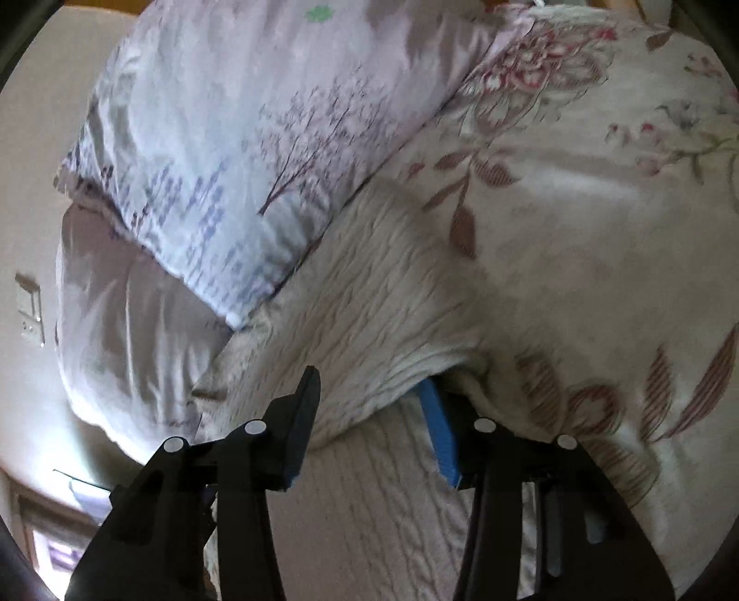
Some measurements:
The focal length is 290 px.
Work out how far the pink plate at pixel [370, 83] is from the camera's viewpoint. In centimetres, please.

I don't see any pink plate in this image.

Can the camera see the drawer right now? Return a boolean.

false

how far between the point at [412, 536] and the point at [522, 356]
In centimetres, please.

About 9.6 centimetres, straight-line.

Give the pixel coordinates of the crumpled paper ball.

I don't see any crumpled paper ball in this image.

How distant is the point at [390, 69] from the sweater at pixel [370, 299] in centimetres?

I get 16.9 centimetres.

